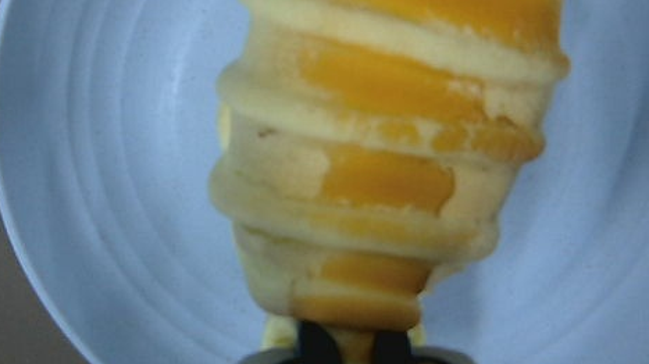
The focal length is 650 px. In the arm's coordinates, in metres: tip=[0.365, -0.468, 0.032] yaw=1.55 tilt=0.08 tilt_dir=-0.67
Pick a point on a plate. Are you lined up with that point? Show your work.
Plate: at (609, 274)
Where the gripper would land: (341, 255)
Offset right in the image ≈ 0.078 m
Offset up in the image ≈ -0.004 m
Image right, in the arm's axes = (cos(yaw), sin(yaw)) = (cos(1.55), sin(1.55)) = (0.021, 1.000)
Image up, in the arm's axes = (-sin(yaw), cos(yaw)) = (-1.000, 0.021)
Move = offset right * image right + offset up * image up = 0.078 * (0.021, 1.000) + (-0.004) * (-1.000, 0.021) = (0.006, 0.078) m
Goal = tip + move = (0.365, -0.468) + (0.006, 0.078) = (0.371, -0.390) m
Length of the move = sqrt(0.006^2 + 0.078^2) = 0.078 m
Lined up (within 0.02 m)? 0.078 >= 0.02, so no
